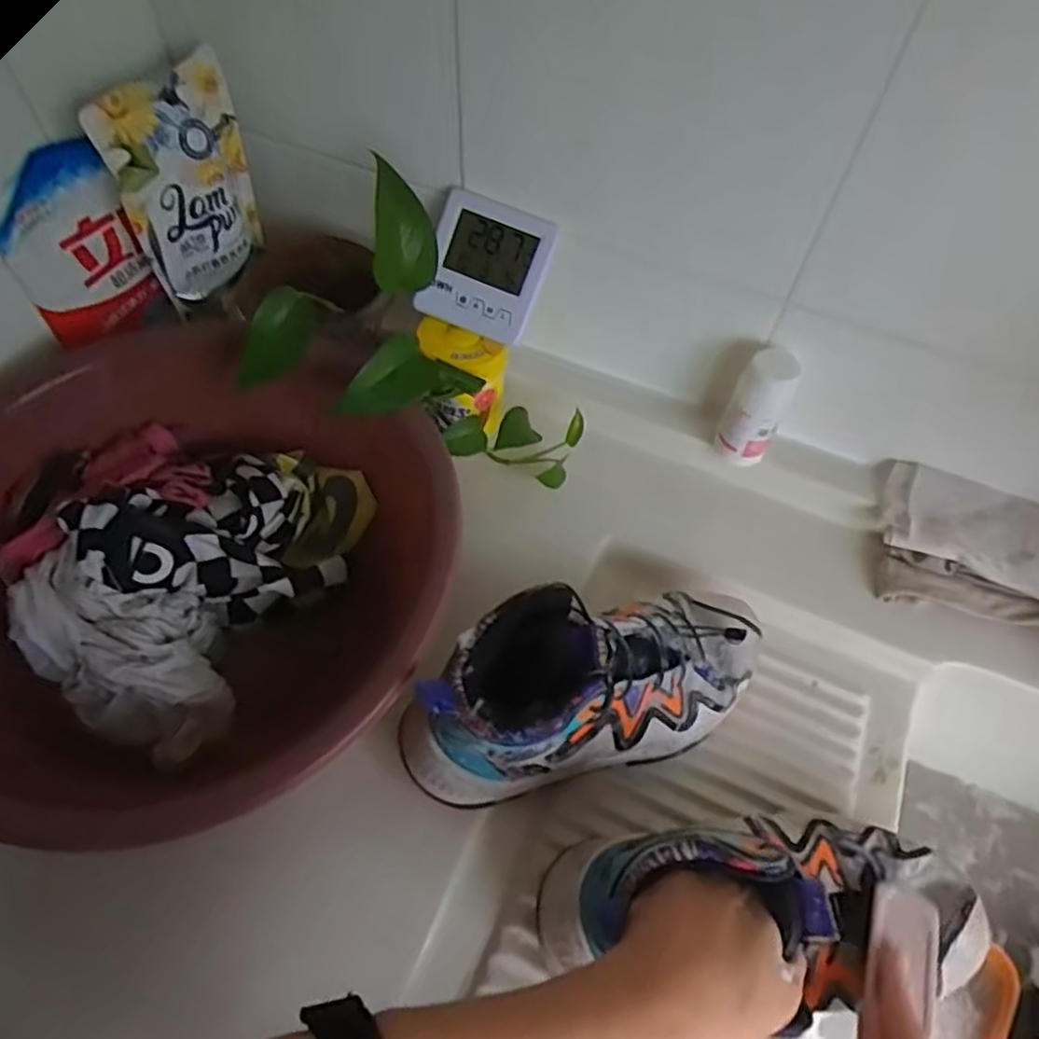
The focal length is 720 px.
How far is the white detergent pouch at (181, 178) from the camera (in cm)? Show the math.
Edges: (127, 81), (227, 290)
Actual span: about 18.6 cm
Apparent span = sqrt((227 - 127)^2 + (290 - 81)^2) = 232 px
Distance from the camera = focal length * actual span / apparent span = 720 * 18.6 / 232 = 57.7 cm
